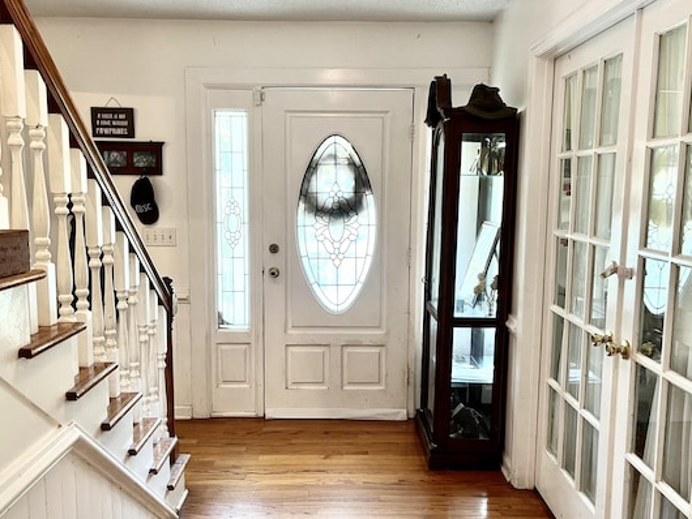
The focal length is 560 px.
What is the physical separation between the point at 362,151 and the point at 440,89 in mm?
692

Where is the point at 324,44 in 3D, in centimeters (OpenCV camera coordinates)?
(-12, -122, 320)

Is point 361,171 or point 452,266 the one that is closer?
point 452,266

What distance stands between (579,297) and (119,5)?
267 cm

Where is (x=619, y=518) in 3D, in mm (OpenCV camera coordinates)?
(913, 866, 1878)

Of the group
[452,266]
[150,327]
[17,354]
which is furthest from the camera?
[452,266]

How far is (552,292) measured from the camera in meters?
2.48

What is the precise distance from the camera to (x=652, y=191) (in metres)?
1.73

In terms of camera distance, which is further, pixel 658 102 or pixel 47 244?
pixel 658 102

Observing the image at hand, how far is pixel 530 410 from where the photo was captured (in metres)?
2.59

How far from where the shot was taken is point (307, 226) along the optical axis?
3329 mm

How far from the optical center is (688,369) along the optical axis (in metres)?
1.53

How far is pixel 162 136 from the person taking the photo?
3.22 metres

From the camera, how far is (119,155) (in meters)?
3.20

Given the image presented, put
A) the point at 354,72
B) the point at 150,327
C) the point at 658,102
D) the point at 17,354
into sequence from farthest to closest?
the point at 354,72
the point at 150,327
the point at 658,102
the point at 17,354

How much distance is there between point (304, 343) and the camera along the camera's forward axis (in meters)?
3.42

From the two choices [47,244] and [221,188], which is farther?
[221,188]

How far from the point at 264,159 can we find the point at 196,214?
0.51 meters

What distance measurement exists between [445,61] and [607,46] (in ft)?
4.40

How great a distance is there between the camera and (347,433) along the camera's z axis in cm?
325

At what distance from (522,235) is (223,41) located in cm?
198

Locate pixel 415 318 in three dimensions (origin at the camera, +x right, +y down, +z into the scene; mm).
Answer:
(423, 361, 3406)

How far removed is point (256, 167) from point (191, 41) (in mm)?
793
